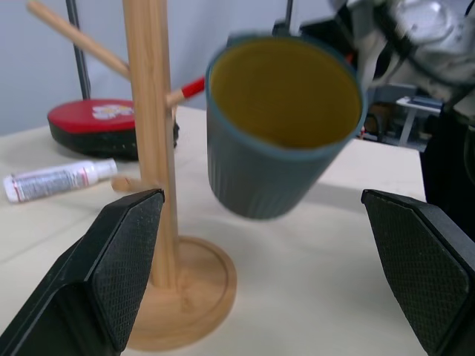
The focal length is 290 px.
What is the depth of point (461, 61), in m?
0.242
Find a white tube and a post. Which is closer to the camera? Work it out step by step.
White tube: pixel (56, 181), depth ≈ 39.3 cm
Post: pixel (148, 127), depth ≈ 19.3 cm
Comparison: 19.3 < 39.3
Answer: post
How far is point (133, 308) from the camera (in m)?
0.074
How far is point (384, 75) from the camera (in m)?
0.244
